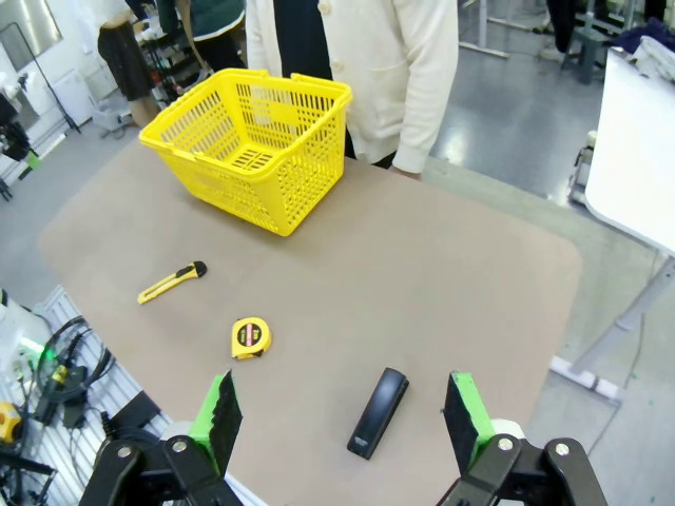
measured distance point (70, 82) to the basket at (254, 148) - 371.8 centimetres
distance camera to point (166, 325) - 60.6 centimetres
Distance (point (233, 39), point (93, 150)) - 195.9 centimetres
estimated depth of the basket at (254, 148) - 83.4 centimetres
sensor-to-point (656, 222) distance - 58.5 centimetres
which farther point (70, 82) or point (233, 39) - point (70, 82)
